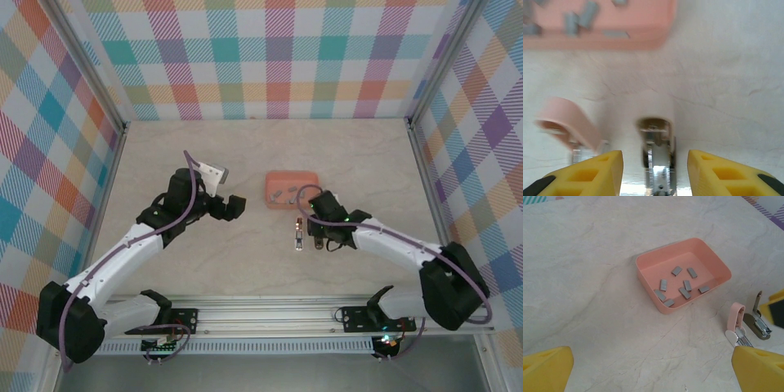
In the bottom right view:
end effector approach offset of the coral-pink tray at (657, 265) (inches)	12
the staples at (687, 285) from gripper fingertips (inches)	11
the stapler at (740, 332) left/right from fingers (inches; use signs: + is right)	7
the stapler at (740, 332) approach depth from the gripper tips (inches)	7
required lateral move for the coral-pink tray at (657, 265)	right
